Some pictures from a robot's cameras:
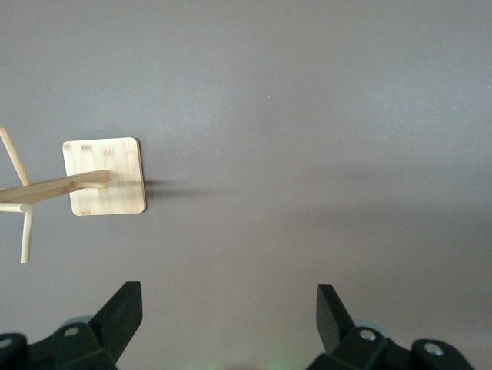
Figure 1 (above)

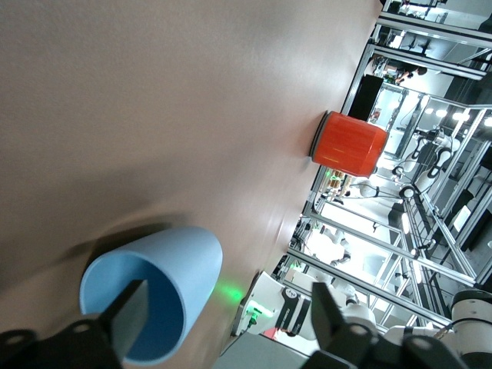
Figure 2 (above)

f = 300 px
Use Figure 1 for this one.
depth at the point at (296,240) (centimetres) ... 64.6
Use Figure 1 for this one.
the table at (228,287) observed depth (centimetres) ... 67.0
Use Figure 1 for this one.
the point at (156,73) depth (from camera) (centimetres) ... 59.6
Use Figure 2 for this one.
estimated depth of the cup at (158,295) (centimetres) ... 23.8
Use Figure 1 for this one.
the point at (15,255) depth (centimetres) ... 67.3
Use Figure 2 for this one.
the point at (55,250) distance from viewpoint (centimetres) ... 16.9
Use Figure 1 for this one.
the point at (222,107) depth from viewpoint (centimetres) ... 60.3
